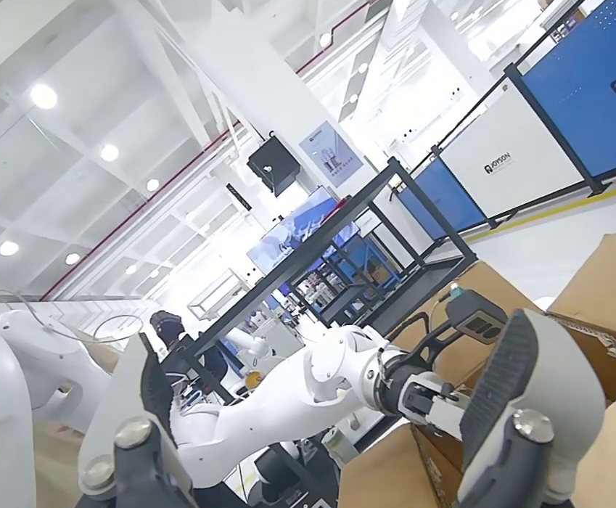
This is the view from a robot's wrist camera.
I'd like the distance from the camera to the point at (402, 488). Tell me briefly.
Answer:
The camera sees the point at (402, 488) at a depth of 343 mm.
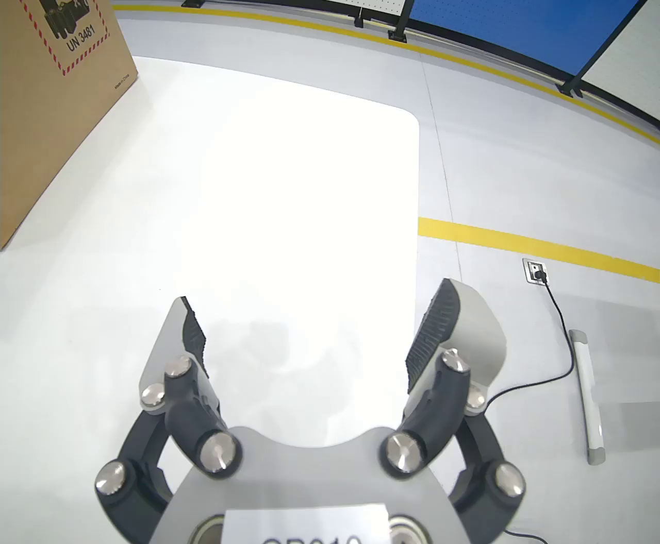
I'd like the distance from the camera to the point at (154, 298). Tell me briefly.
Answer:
The camera sees the point at (154, 298) at a depth of 229 mm.
